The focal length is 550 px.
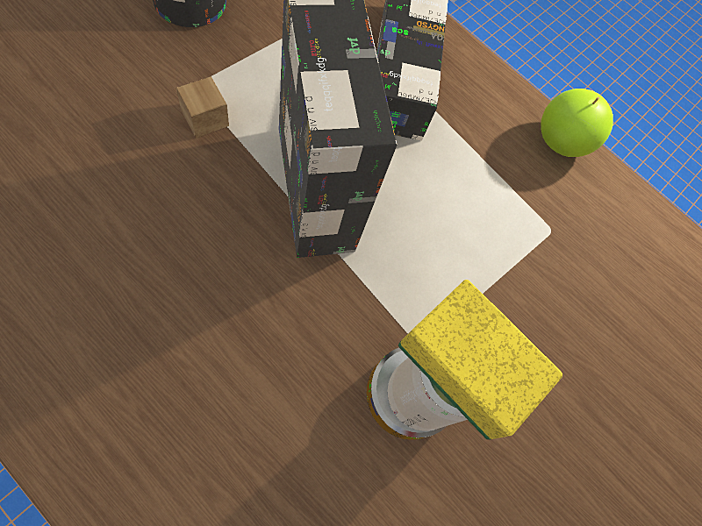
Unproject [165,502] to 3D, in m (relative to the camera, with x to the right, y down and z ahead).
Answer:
(-0.161, 0.208, 0.472)

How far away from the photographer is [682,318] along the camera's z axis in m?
0.614

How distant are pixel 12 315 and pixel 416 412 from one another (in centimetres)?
38.3

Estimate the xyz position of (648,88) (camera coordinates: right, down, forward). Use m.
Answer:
(1.059, -0.621, 1.945)

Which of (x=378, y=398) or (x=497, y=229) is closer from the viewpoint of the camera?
(x=378, y=398)

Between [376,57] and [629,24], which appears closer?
[376,57]

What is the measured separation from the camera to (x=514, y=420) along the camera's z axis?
343 mm

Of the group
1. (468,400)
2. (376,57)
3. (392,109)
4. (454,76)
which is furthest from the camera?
(454,76)

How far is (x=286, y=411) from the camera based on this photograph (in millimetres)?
514

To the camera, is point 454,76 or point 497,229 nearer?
point 497,229

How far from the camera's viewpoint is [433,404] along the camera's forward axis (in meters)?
0.388

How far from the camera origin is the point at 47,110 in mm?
595

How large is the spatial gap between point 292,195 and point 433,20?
28.0 cm

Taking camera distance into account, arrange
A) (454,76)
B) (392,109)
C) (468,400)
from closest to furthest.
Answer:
(468,400) < (392,109) < (454,76)

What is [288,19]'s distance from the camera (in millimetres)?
442

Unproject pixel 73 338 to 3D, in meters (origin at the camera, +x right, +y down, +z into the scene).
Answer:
(-0.260, 0.071, 0.511)

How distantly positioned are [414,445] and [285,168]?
1.034ft

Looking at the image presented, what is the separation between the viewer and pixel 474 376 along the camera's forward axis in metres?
0.350

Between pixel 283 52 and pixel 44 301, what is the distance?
1.068 feet

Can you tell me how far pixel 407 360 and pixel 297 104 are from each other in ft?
0.740

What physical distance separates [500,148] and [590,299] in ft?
0.679

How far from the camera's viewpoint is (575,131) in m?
0.616

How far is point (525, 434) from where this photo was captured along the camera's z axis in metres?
0.539
